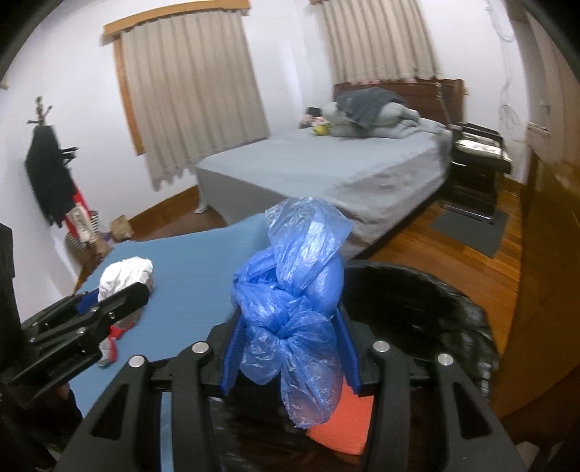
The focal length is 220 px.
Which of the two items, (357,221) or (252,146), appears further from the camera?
(252,146)

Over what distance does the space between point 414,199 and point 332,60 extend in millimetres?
2401

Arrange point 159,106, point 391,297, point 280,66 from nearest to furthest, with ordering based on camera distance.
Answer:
point 391,297 → point 159,106 → point 280,66

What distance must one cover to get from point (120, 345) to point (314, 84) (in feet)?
11.72

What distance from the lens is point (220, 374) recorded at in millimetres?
62

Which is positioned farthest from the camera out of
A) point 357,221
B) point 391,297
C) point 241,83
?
point 241,83

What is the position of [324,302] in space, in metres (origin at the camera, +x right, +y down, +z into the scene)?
(0.016, 0.026, 0.101)

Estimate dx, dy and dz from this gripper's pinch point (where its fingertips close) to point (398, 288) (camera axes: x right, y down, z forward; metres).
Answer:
(0.155, 0.023, 0.164)

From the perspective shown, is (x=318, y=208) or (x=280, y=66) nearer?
(x=318, y=208)

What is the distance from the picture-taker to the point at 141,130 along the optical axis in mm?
1711

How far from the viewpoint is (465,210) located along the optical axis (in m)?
1.21

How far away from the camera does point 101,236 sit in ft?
5.46

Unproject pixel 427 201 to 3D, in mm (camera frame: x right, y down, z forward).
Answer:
(997, -331, 1376)

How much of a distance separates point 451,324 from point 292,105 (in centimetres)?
331.6

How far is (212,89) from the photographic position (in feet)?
6.45

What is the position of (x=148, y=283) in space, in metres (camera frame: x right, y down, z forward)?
(-0.102, 0.026, 0.135)

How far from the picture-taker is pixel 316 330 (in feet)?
0.31

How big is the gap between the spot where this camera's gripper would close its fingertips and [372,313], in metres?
0.25

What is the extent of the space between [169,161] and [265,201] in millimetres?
1775

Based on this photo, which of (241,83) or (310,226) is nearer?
(310,226)

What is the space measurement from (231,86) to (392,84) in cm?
184.8

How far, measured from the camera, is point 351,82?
2159 mm

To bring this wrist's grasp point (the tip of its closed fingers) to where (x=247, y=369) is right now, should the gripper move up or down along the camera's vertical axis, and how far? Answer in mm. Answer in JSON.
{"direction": "down", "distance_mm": 22}

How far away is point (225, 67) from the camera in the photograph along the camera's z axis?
75.00 inches

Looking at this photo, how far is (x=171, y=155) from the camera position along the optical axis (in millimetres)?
2038

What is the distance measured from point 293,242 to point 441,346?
0.24 meters

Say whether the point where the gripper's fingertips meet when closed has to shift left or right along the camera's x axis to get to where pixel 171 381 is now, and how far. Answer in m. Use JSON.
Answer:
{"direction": "left", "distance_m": 0.043}
